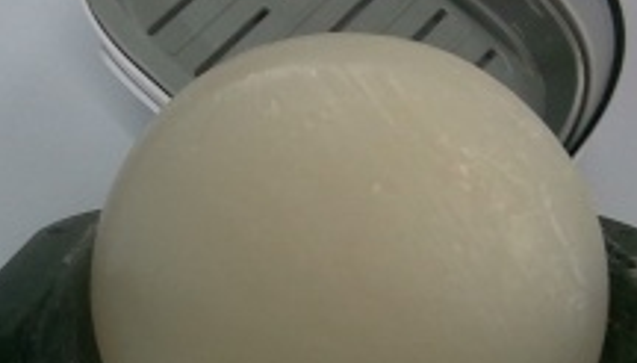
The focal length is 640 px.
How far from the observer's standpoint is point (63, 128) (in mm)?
205

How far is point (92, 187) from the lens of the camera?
20.1 cm

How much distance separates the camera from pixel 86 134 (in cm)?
20.4

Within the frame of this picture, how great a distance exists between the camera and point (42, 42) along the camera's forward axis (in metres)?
0.210

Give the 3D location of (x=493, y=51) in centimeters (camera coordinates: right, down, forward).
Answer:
(4.5, -3.4, 17.2)

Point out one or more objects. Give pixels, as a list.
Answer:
- round cream soap bar (346, 287)

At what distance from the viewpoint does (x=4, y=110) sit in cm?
20.8

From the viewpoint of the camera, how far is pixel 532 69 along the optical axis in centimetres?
16.9

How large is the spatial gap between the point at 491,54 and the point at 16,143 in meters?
0.149

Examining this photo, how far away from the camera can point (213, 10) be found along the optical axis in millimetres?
167

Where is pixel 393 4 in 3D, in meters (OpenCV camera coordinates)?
(0.020, -0.047, 0.174)

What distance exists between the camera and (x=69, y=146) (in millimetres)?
204
